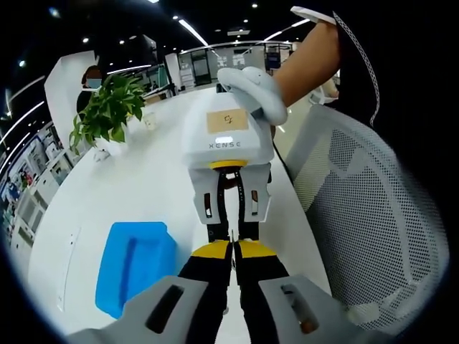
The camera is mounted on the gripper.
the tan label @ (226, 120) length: 24 millimetres
